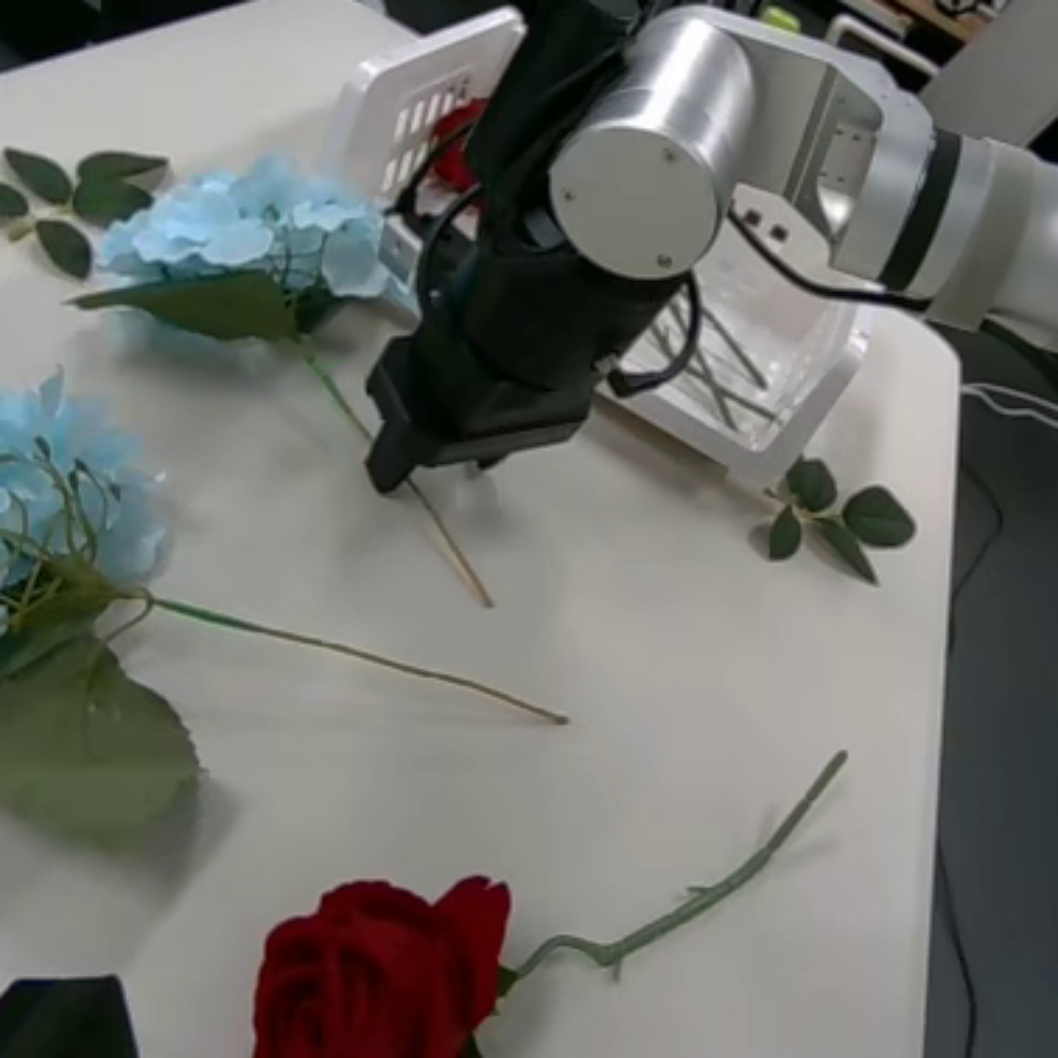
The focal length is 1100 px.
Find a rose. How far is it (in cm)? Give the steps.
Pixel: (370, 1020)
Edge pixels: (253, 1023), (482, 1023)
Span in pixels = 482 - 253 = 229 px
Physical span ~ 7.3 cm
Distance from the camera = focal length * physical span / span in pixels = 1100 * 7.3 / 229 = 35.1 cm
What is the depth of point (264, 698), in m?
0.468
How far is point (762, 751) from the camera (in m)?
0.570
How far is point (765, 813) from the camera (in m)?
0.540
